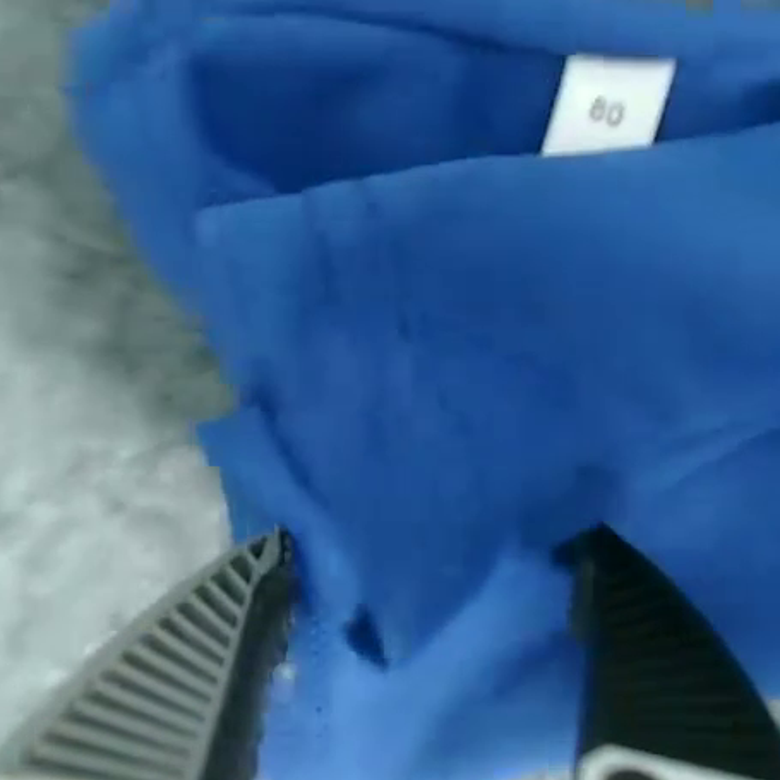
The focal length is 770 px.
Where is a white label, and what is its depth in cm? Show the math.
Location: (606, 107)
Opposite edges: (554, 105), (662, 109)
Size in the image = sqrt((662 - 554)^2 + (109 - 105)^2) = 108 px
Physical size: about 1.4 cm
Distance = focal length * physical size / size in the image = 770 * 1.4 / 108 = 10.0 cm
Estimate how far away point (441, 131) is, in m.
0.108
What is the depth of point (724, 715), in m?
0.083
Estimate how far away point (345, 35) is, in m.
0.107
